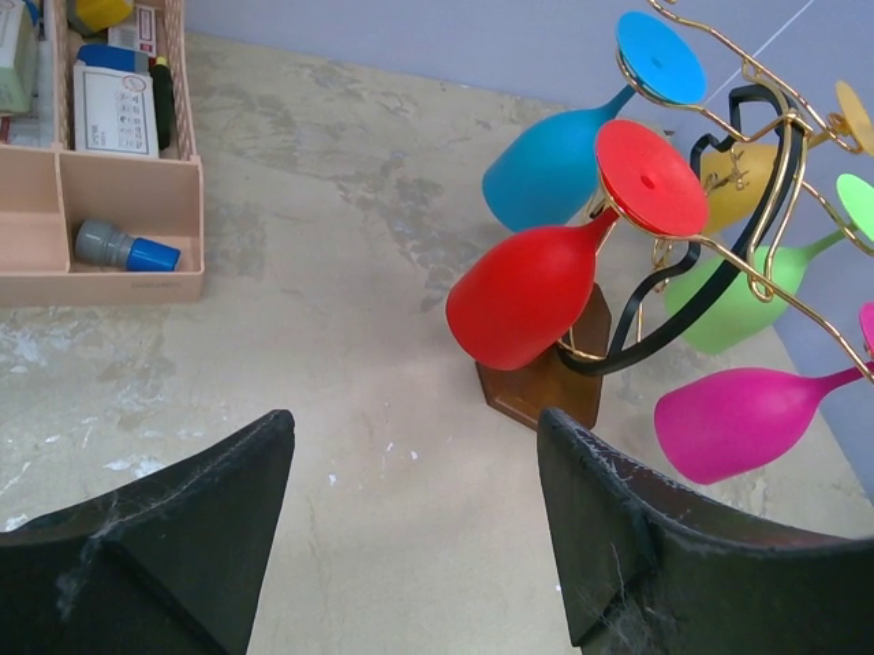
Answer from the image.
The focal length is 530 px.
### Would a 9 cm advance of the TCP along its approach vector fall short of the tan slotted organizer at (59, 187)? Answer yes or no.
Yes.

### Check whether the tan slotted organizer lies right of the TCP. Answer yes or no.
No.

